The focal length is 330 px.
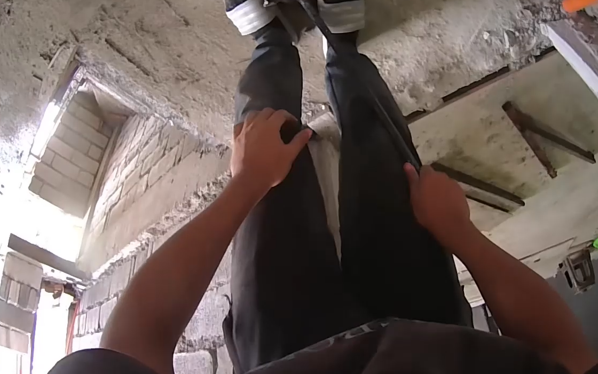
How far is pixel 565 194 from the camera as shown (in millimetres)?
1702

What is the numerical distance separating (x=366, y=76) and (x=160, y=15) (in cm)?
60.7

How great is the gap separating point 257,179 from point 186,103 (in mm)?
718

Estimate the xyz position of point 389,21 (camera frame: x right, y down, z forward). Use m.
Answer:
(0.245, -0.475, 0.825)

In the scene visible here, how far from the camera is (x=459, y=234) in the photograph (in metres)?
0.413

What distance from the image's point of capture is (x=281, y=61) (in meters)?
0.689

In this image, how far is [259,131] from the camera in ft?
1.503

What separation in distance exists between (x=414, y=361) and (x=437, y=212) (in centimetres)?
33.3

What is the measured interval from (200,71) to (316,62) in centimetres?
35.7

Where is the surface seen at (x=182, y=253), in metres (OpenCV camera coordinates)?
(-0.126, 0.070, 0.334)

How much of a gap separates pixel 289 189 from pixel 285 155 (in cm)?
5.2

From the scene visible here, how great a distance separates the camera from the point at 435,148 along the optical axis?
1247mm

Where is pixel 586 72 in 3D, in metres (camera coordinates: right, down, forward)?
(0.793, -0.338, 0.612)

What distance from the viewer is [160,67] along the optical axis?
0.908m

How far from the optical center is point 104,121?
13.021 feet

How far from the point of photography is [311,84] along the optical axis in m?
0.987

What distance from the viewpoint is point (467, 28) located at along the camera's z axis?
81.7 cm
